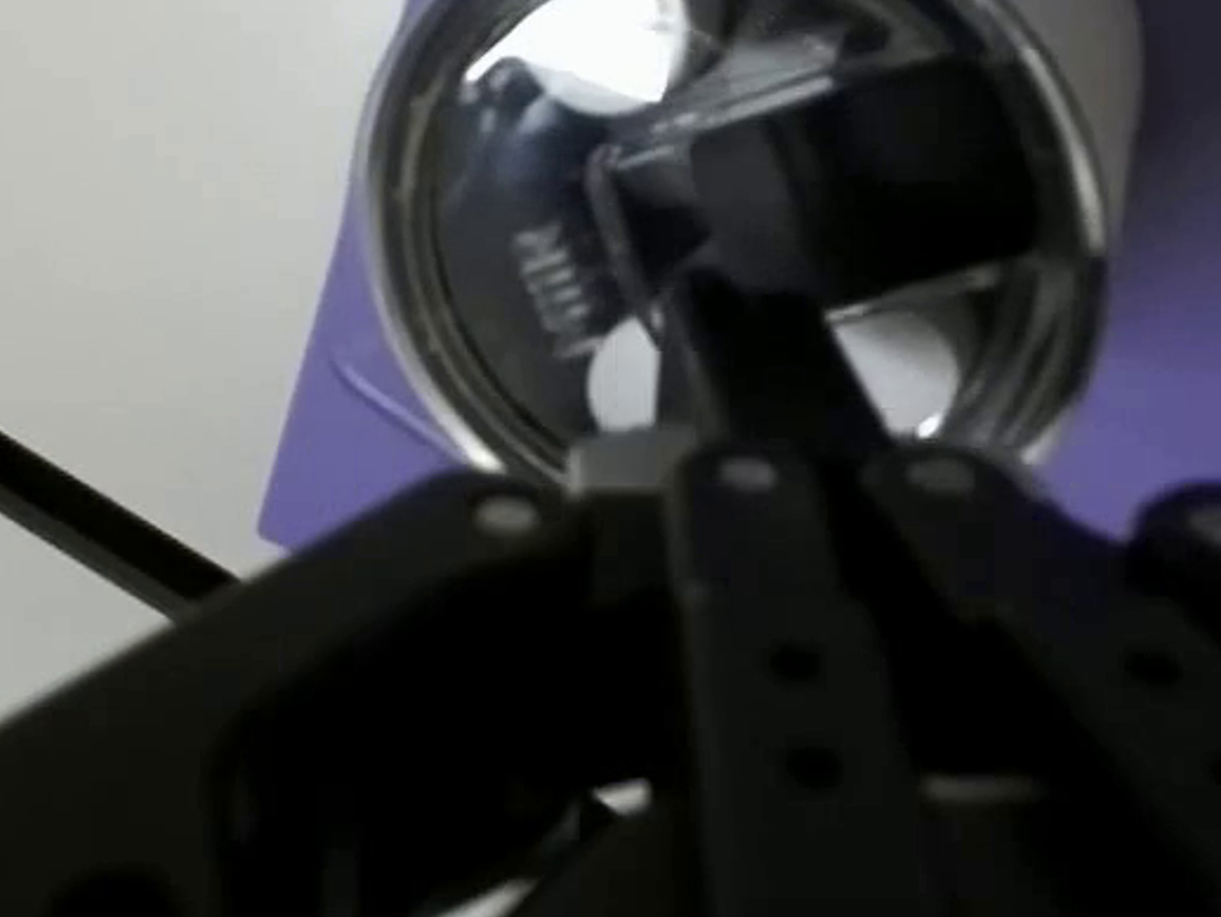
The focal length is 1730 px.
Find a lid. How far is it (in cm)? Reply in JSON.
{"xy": [705, 78], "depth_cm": 19.8}
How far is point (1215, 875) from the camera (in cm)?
8.0
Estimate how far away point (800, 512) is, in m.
0.122
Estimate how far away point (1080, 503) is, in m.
0.295
